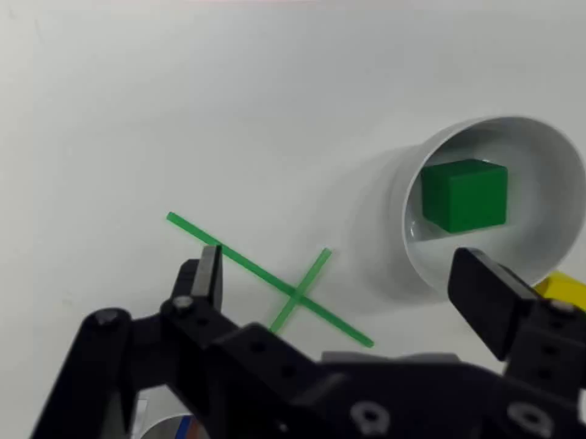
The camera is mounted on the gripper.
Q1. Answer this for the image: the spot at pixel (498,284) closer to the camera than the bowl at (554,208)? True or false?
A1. true

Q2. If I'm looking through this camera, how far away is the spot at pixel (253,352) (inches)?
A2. about 3.5 in

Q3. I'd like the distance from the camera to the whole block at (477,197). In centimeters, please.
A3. about 36.7 cm

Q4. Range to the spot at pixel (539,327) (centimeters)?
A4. about 11.0 cm

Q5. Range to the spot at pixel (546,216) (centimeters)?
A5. about 40.0 cm

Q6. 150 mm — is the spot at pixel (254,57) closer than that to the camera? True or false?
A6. false

